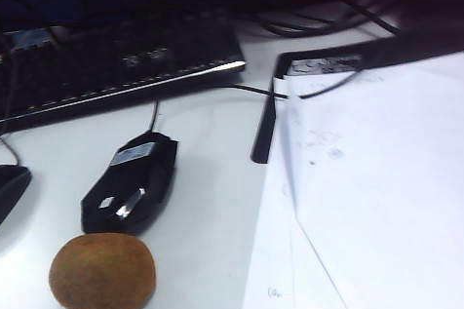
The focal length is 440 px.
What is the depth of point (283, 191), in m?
0.369
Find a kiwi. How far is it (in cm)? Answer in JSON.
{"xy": [102, 273], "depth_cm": 28.4}
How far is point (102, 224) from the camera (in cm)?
33.0
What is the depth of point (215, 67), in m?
0.492
